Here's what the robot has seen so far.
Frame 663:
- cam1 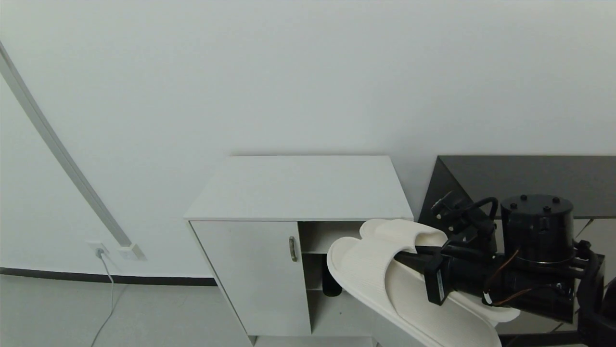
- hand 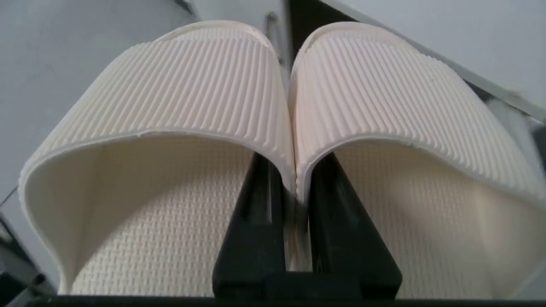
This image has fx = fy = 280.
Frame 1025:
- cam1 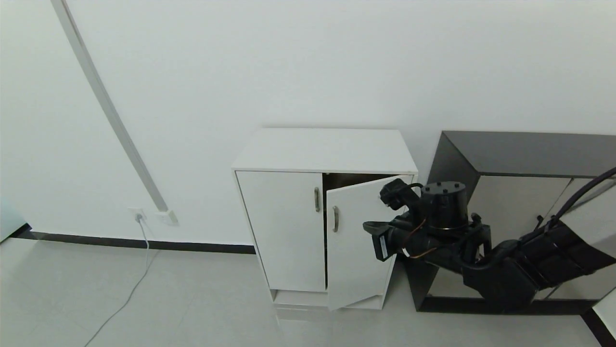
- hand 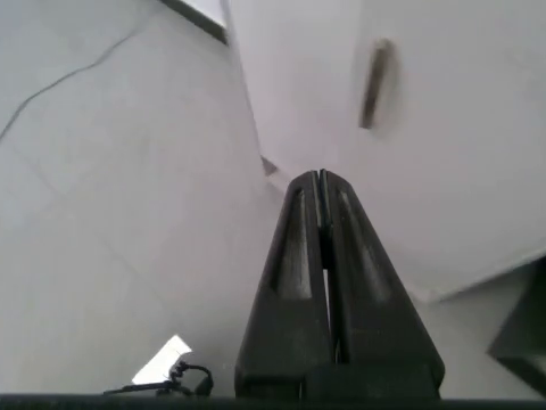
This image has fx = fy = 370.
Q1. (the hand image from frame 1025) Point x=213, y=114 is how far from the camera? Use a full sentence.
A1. Relative to the camera, point x=213, y=114 sits at a depth of 1.12 meters.

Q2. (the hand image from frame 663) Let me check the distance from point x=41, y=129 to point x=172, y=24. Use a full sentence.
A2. Measured point to point, point x=41, y=129 and point x=172, y=24 are 0.77 meters apart.

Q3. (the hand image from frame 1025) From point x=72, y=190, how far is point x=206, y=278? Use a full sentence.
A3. In the real scene, point x=72, y=190 and point x=206, y=278 are separated by 0.50 meters, point to point.

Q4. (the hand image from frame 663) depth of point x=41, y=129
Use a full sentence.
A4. The range from the camera to point x=41, y=129 is 1.28 meters.

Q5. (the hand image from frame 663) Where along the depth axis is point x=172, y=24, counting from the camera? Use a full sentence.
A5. Looking through the camera, point x=172, y=24 is about 1.29 meters away.

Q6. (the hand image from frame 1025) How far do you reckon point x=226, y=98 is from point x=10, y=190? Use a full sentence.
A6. The vector from point x=226, y=98 to point x=10, y=190 has a length of 0.70 meters.

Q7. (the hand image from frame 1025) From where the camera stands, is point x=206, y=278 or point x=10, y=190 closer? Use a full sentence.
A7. Comparing point x=206, y=278 with point x=10, y=190, the nearer to the camera is point x=206, y=278.

